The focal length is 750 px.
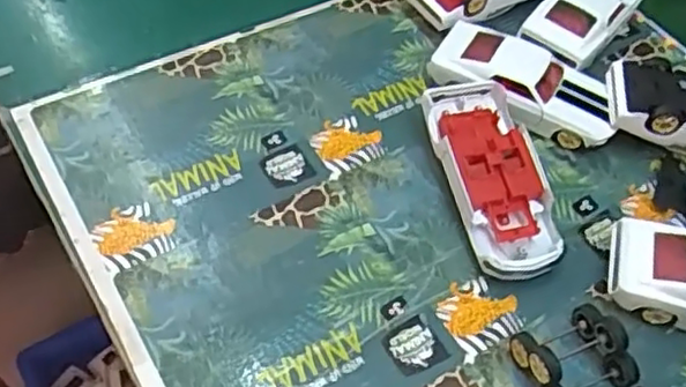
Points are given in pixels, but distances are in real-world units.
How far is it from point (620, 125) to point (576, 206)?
6.0 cm

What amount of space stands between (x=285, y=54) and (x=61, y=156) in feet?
0.550

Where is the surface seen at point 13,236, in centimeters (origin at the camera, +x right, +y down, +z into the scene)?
(-42.7, 5.5, 97.5)

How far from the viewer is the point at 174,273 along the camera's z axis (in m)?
0.421

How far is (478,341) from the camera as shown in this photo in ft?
1.342

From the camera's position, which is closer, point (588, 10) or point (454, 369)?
point (454, 369)

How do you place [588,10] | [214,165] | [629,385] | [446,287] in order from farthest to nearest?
[588,10] → [214,165] → [446,287] → [629,385]

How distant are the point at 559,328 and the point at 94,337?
0.891 m

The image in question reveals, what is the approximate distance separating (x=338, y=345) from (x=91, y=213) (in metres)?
0.168

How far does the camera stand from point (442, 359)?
1.314ft

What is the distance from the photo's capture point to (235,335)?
0.403 m

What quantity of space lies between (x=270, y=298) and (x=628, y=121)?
9.91 inches

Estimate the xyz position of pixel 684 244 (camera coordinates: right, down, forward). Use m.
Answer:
(0.194, 0.029, 0.420)

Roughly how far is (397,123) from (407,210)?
0.071 m

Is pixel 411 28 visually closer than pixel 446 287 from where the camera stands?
No

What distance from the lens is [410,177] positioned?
474mm

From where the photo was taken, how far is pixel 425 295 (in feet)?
1.386

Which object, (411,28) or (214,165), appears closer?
(214,165)

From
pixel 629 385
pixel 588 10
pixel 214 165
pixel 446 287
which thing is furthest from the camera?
pixel 588 10

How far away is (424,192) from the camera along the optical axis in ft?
1.531

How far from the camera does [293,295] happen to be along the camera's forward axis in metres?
0.418

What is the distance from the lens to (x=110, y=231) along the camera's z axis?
1.432ft

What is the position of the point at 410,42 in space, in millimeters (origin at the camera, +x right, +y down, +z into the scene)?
(50, -111, 547)
